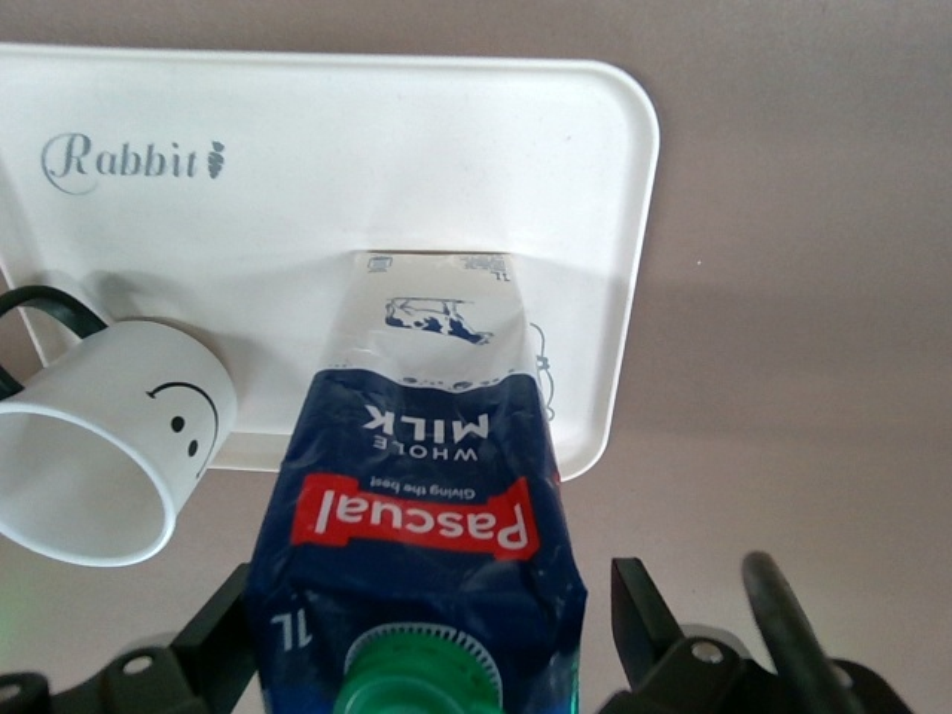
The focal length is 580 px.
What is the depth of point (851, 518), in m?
0.359
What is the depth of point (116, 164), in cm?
26.1
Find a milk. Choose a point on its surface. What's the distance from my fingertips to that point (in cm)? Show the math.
Where the fingertips would meet: at (441, 568), depth ~ 16.4 cm
Milk: at (424, 491), depth ~ 13.9 cm
Forward = object depth - fingertip depth = 13.9 - 16.4 = -2.5 cm
Right of the fingertips ~ -0.2 cm
Down from the fingertips ~ -2.8 cm
Distance = sqrt(forward**2 + right**2 + down**2) = sqrt((-2.5)**2 + (-0.2)**2 + (-2.8)**2) = 3.8 cm
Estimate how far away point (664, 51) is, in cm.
23.2
